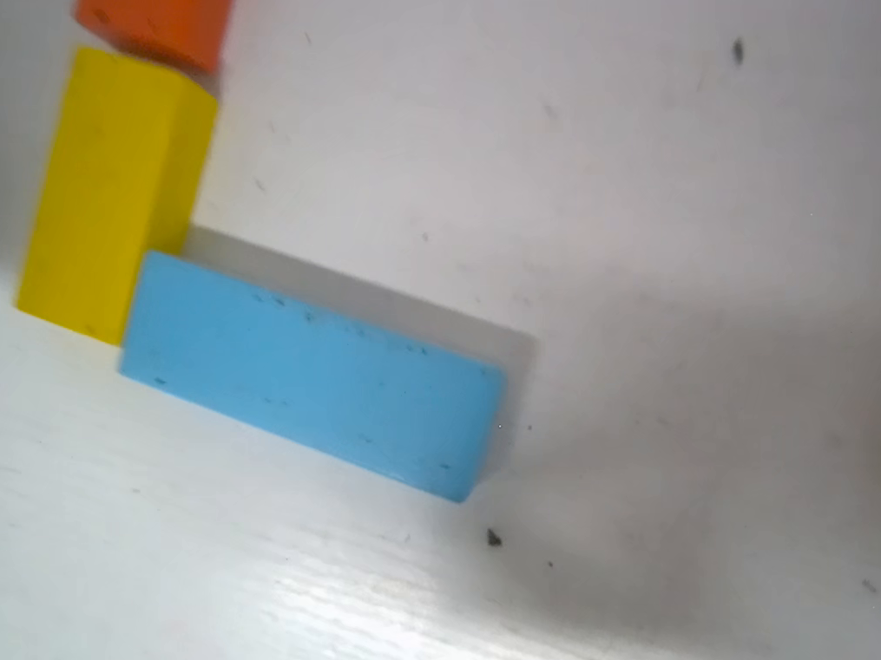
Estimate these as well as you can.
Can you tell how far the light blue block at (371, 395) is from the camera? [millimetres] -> Maybe 128 millimetres.
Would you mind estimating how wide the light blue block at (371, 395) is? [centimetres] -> That'd be about 2.8 centimetres.
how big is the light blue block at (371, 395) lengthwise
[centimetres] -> Best guess, 8.7 centimetres.
